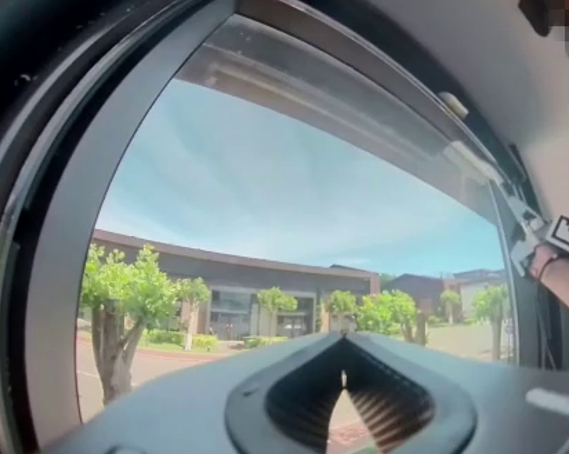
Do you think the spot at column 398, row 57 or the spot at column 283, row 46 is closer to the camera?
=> the spot at column 398, row 57
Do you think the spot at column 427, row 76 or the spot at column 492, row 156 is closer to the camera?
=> the spot at column 427, row 76
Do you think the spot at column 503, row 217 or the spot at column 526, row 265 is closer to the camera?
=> the spot at column 526, row 265
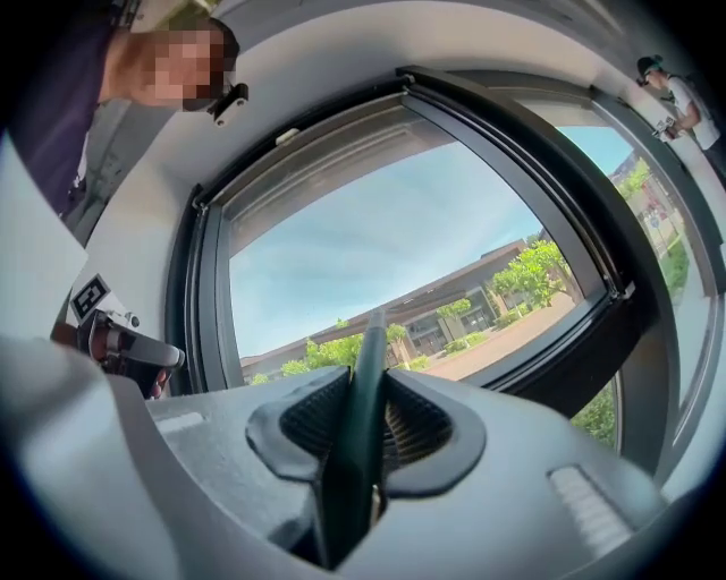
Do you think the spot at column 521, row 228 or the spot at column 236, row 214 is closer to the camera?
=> the spot at column 521, row 228
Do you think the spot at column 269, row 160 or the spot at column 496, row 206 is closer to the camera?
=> the spot at column 496, row 206
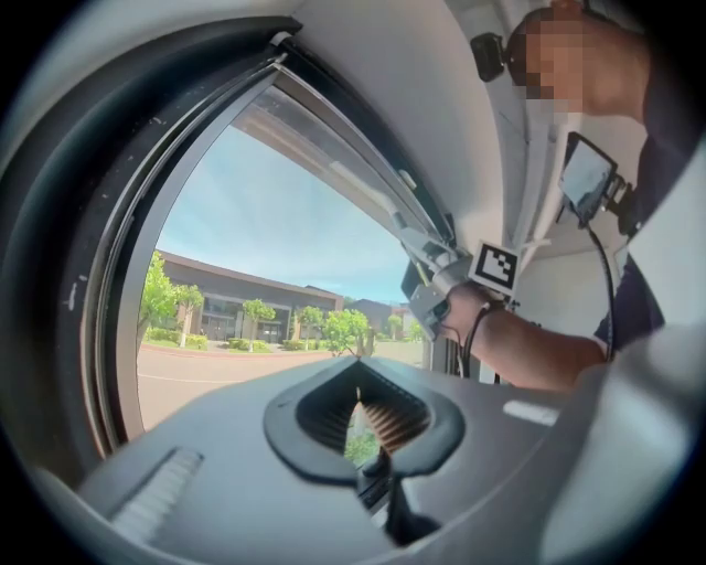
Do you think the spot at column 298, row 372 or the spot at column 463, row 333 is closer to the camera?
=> the spot at column 298, row 372
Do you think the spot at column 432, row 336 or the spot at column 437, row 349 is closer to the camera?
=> the spot at column 432, row 336
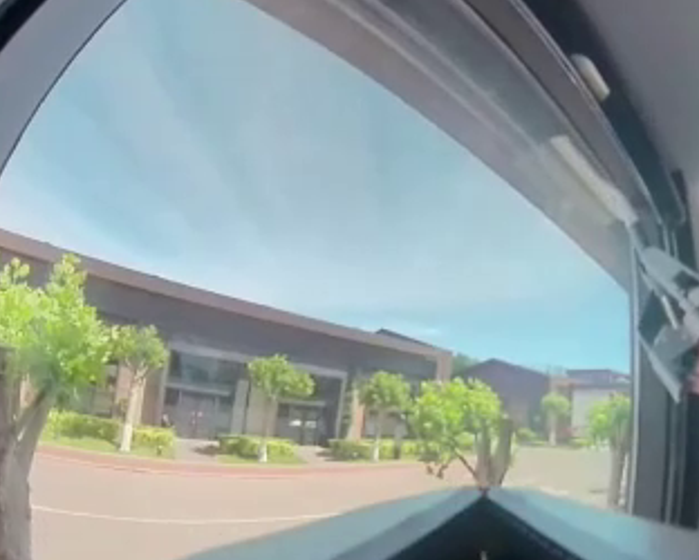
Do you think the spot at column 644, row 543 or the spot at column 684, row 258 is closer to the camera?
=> the spot at column 644, row 543
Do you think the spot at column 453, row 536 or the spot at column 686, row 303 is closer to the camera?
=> the spot at column 453, row 536
